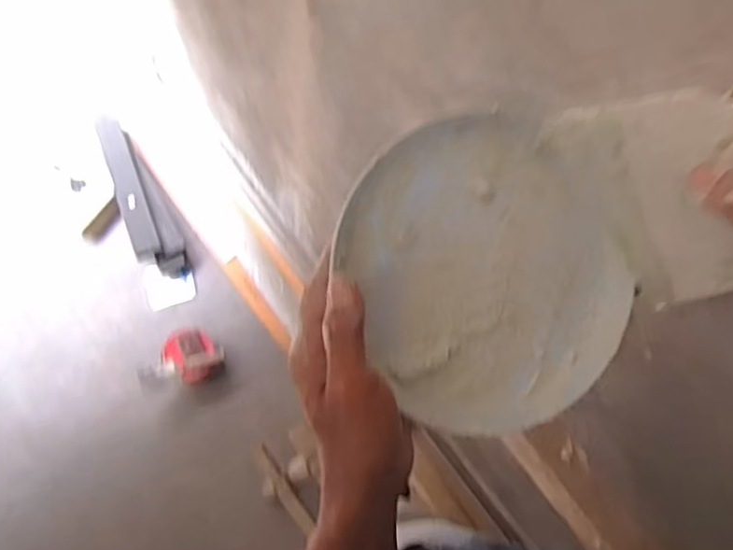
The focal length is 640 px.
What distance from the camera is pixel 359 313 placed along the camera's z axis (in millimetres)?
322

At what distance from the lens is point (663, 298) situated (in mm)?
357

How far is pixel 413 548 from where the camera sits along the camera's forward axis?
2.028 feet

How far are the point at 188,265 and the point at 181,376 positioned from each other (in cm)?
42.2

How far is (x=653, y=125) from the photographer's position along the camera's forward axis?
0.974 feet

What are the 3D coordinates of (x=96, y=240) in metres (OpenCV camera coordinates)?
(-1.004, -0.128, 2.319)

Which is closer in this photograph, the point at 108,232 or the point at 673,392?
the point at 673,392

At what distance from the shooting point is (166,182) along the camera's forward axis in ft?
7.492

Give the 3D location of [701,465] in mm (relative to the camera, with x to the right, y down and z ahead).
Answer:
(377, 215, 738)

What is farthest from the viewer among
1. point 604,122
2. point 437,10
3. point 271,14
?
point 271,14

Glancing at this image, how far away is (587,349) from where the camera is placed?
0.387 metres

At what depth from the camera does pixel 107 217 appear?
234.5cm

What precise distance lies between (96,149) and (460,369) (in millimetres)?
2332

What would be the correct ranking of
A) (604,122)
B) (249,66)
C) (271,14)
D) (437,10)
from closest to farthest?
(604,122), (437,10), (271,14), (249,66)

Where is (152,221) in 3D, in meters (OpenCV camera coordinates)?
(-0.756, -0.187, 2.210)

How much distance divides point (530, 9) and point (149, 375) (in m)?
1.807

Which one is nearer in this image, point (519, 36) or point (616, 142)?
point (616, 142)

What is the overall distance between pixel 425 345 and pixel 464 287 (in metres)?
0.041

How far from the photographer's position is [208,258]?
2307mm

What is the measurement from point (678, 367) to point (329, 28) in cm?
62.0

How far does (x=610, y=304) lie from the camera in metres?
0.382

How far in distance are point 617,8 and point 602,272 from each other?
0.658ft

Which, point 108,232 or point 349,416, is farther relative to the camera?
point 108,232
